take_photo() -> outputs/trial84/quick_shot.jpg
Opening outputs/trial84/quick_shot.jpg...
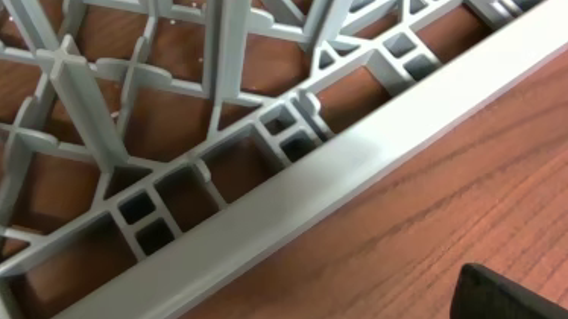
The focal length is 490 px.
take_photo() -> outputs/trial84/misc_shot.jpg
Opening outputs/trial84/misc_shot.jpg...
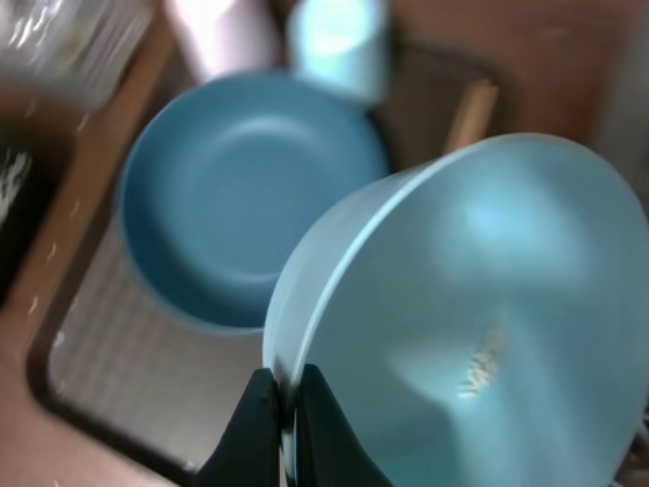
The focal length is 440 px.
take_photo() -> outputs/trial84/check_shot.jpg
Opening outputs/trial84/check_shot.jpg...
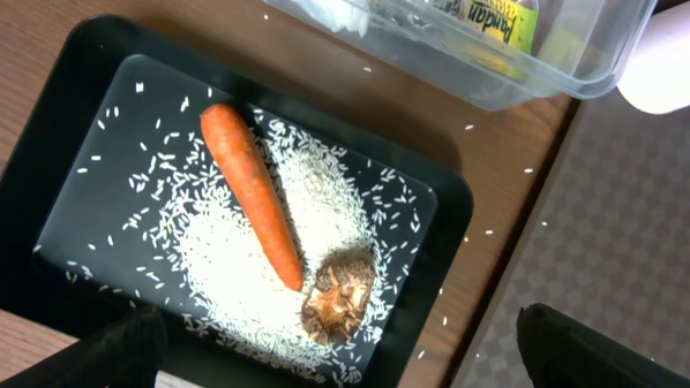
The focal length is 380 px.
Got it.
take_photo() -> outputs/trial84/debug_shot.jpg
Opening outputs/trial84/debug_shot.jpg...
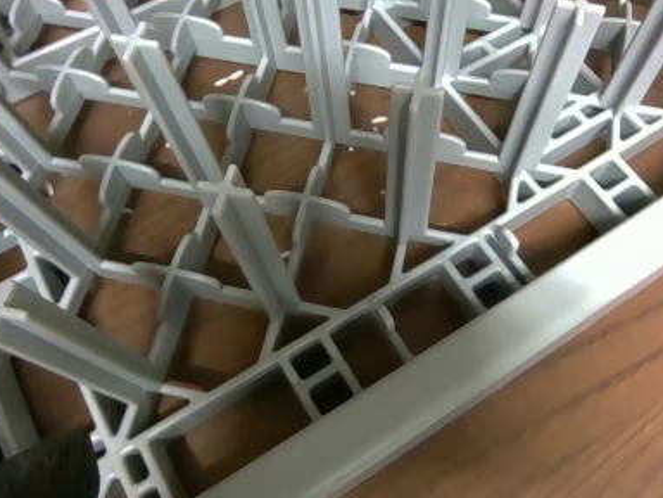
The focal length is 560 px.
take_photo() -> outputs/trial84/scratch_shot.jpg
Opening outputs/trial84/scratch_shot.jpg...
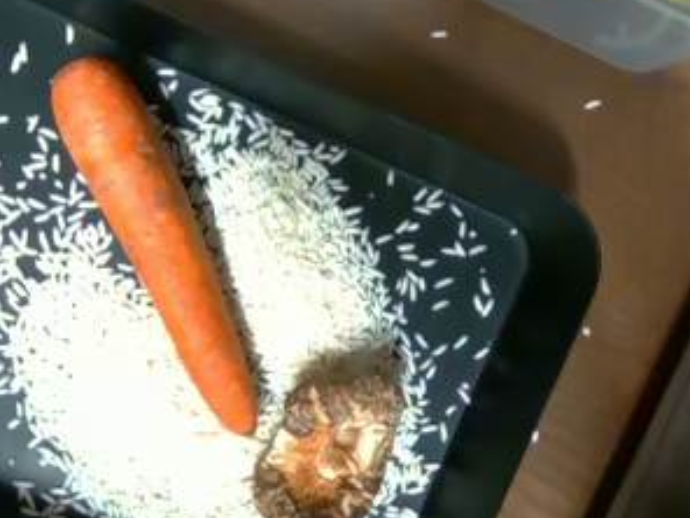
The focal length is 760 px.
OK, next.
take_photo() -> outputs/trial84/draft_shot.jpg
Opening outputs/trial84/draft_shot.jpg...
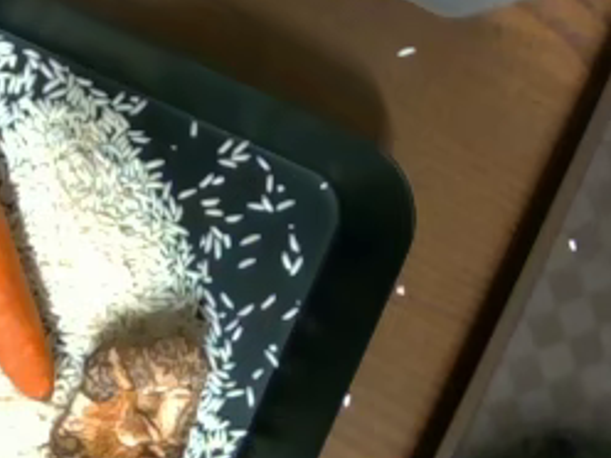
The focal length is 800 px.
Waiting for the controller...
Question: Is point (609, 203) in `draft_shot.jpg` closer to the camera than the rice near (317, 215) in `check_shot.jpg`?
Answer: nope

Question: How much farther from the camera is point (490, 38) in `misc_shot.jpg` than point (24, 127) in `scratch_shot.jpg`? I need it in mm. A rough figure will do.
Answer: 127 millimetres

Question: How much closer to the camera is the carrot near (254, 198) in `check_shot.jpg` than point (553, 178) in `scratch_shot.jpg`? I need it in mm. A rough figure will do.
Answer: 40 millimetres

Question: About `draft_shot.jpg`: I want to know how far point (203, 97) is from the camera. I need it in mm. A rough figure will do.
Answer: 260 millimetres

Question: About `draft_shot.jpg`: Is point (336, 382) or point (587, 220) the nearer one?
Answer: point (336, 382)

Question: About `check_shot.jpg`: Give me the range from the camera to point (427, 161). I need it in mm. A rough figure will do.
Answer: 245 millimetres

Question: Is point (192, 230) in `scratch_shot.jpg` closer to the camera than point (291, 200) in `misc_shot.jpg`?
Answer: yep

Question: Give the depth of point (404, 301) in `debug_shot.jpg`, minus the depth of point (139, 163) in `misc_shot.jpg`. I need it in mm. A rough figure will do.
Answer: -138 millimetres

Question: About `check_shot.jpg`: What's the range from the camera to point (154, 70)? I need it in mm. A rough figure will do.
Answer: 259 millimetres

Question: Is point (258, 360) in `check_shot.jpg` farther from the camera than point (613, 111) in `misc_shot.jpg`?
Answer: nope

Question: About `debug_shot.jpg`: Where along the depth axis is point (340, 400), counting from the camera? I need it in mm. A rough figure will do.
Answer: 193 millimetres

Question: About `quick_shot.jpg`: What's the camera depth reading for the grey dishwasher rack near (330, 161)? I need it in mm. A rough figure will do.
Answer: 180 millimetres

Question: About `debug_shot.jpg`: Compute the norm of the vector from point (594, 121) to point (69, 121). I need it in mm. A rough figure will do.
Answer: 219 millimetres

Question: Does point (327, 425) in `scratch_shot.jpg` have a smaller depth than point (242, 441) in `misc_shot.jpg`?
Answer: nope

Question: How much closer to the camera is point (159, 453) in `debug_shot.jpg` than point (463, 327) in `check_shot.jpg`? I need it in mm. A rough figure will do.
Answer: 100 millimetres

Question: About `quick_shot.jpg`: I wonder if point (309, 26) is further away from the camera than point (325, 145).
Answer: yep

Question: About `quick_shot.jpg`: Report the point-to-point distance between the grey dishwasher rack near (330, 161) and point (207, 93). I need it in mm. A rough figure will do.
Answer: 63 millimetres

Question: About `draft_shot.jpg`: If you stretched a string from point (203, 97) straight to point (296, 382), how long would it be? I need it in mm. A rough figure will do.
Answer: 101 millimetres

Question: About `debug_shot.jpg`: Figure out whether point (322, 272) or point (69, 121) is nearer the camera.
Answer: point (322, 272)

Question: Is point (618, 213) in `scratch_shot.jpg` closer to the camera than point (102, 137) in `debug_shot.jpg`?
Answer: nope

